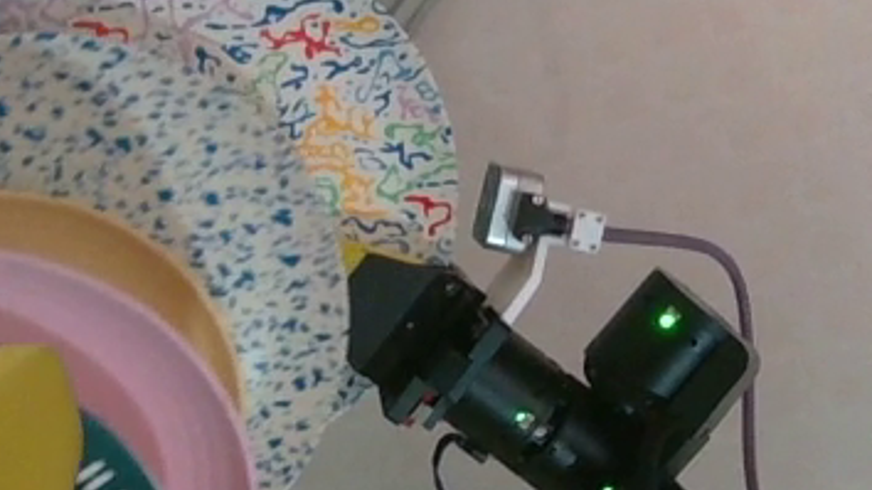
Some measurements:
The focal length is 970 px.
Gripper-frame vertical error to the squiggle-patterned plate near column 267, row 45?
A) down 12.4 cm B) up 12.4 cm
A

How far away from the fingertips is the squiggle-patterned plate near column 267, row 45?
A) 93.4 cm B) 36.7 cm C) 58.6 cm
B

